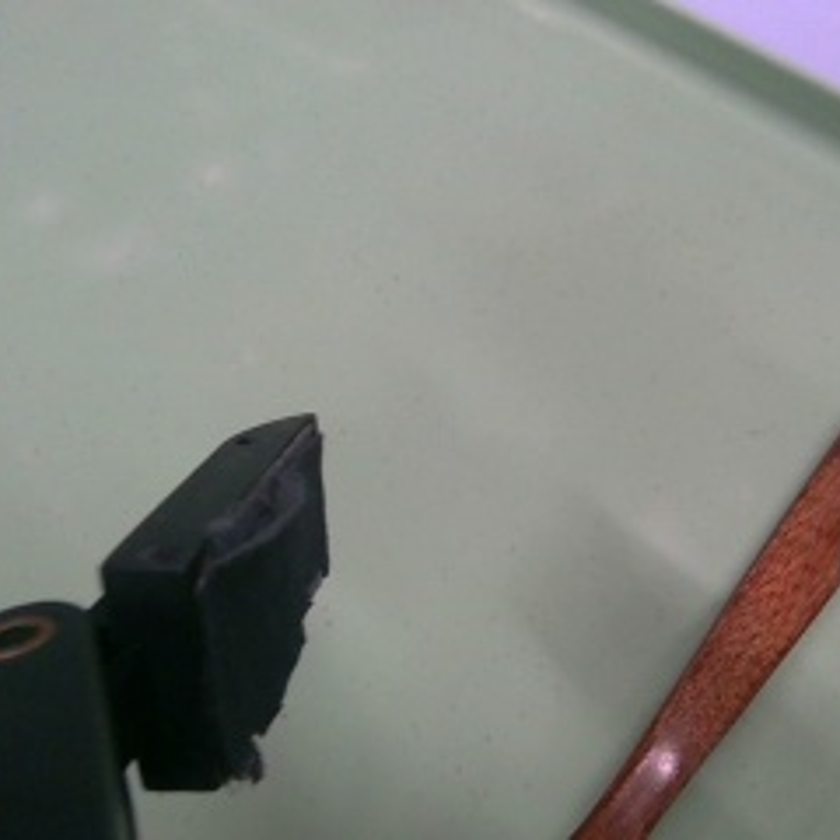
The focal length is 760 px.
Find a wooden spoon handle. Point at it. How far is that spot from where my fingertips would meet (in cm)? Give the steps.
Where the fingertips would meet: pixel (583, 463), depth ~ 11.2 cm
Wooden spoon handle: pixel (796, 575), depth ~ 13.7 cm
Ahead = object depth - fingertip depth = 13.7 - 11.2 = 2.5 cm
Right of the fingertips ~ 4.0 cm
Down from the fingertips ~ 2.2 cm
Straight-line distance = sqrt(ahead**2 + right**2 + down**2) = sqrt(2.5**2 + 4.0**2 + 2.2**2) = 5.2 cm
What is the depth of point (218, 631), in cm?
6.8
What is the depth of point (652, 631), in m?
0.138
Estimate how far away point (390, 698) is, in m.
0.135
